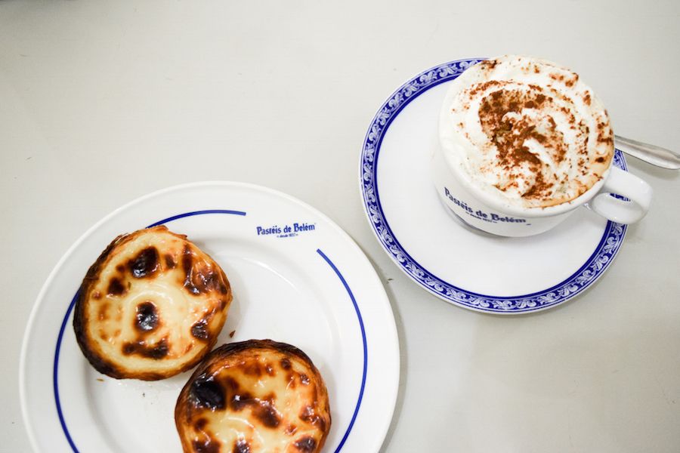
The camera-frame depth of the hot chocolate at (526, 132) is 35.9 cm.
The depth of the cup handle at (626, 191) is 35.7 cm.
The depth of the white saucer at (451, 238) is 40.2 cm.
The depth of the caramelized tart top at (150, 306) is 38.3 cm.
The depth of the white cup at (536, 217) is 35.4 cm.
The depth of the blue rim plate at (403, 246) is 39.6 cm.
